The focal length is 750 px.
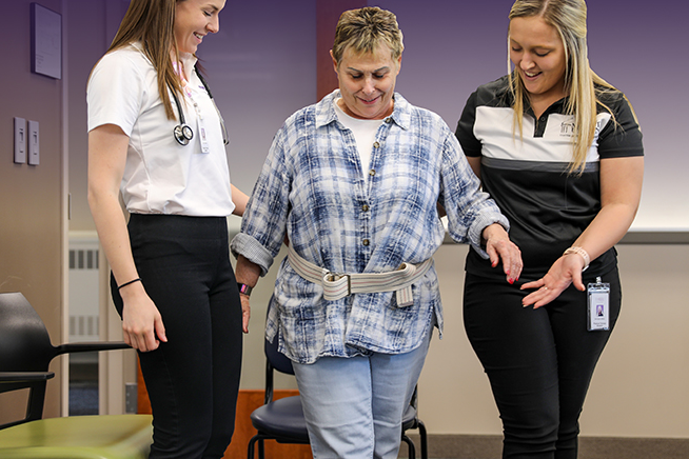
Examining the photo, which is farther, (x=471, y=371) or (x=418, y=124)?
(x=471, y=371)

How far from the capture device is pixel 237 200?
176 cm

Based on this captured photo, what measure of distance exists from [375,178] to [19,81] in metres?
1.21

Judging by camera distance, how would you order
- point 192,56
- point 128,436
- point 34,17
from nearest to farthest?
point 192,56 < point 128,436 < point 34,17

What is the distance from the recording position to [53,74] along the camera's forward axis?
7.51ft

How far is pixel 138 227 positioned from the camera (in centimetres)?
140

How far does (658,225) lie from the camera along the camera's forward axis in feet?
10.0

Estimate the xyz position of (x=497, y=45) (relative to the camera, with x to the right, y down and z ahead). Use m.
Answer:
(0.62, -0.74, 3.01)

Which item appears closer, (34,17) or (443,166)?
(443,166)

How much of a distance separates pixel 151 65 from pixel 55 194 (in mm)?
1103

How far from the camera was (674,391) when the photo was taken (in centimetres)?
302

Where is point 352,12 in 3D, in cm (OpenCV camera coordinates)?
(2, -43, 148)

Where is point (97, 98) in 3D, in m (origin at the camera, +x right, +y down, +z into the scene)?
(-0.44, -0.23, 1.33)

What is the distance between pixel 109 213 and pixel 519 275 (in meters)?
0.83

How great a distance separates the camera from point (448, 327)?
3.07 meters

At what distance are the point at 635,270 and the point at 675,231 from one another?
0.71ft

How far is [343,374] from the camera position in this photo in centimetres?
154

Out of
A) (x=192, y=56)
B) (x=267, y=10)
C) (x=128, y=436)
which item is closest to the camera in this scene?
(x=192, y=56)

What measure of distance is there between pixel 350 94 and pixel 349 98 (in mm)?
18

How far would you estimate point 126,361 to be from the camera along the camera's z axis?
10.3 feet

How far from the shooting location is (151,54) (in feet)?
4.56

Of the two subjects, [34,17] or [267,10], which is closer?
[34,17]

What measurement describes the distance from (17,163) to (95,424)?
784 millimetres
